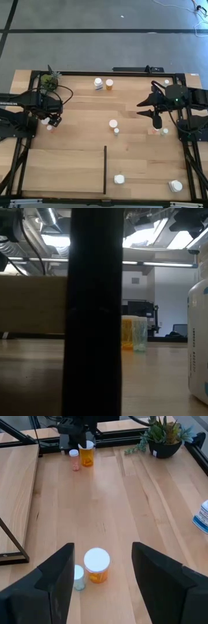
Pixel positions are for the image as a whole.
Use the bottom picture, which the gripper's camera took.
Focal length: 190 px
fingers to the orange bottle near (x=97, y=564) forward along the approach axis	0.174 m
Own-frame vertical end effector shift toward the orange bottle near (x=97, y=564)	down
